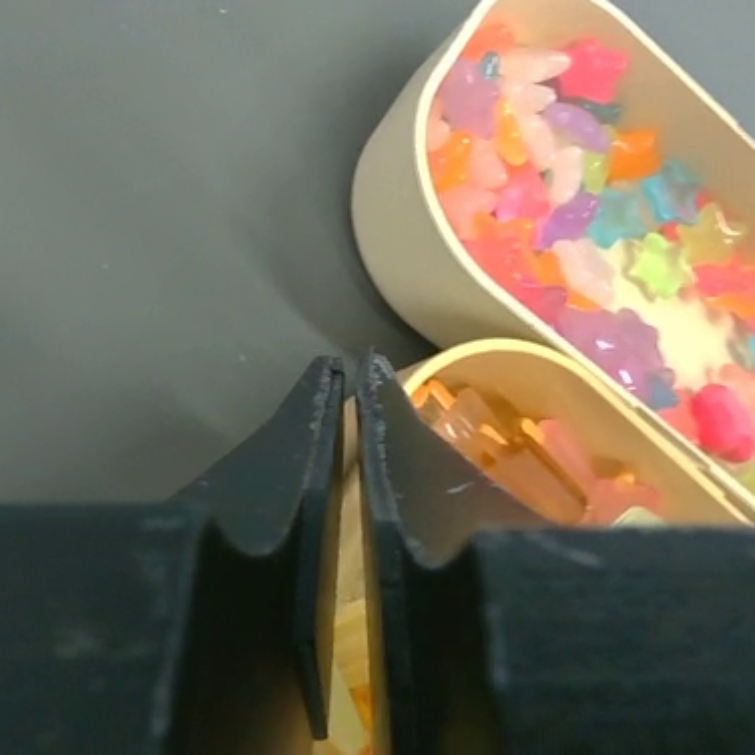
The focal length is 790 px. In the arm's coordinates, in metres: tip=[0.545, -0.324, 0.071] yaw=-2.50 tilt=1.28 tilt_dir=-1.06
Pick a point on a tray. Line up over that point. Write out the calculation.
Tray: at (386, 173)
Where the gripper would land: (273, 418)
Gap right in the image ≈ 0.014 m
Gap up in the image ≈ 0.053 m
Image right, in the arm's axes = (cos(yaw), sin(yaw)) = (cos(-2.50), sin(-2.50)) = (-0.801, -0.598)
Image up, in the arm's axes = (-sin(yaw), cos(yaw)) = (0.598, -0.801)
Move = gap right × image right + gap up × image up = 0.014 × (-0.801, -0.598) + 0.053 × (0.598, -0.801) = (0.020, -0.051) m
Goal = tip + move = (0.545, -0.324) + (0.020, -0.051) = (0.565, -0.375) m
Length of the move = √(0.020² + (-0.051)²) = 0.055 m
Lined up before the move (within 0.02 m)? 0.055 ≥ 0.02, so no
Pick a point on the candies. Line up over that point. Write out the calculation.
Candies: at (635, 254)
Where the gripper would land: (273, 418)
Gap right in the image ≈ 0.108 m
Gap up in the image ≈ 0.056 m
Image right, in the arm's axes = (cos(yaw), sin(yaw)) = (cos(-2.50), sin(-2.50)) = (-0.801, -0.598)
Image up, in the arm's axes = (-sin(yaw), cos(yaw)) = (0.598, -0.801)
Move = gap right × image right + gap up × image up = 0.108 × (-0.801, -0.598) + 0.056 × (0.598, -0.801) = (-0.053, -0.109) m
Goal = tip + move = (0.545, -0.324) + (-0.053, -0.109) = (0.492, -0.433) m
Length of the move = √((-0.053)² + (-0.109)²) = 0.121 m
Lined up before the move (within 0.02 m)? 0.121 ≥ 0.02, so no
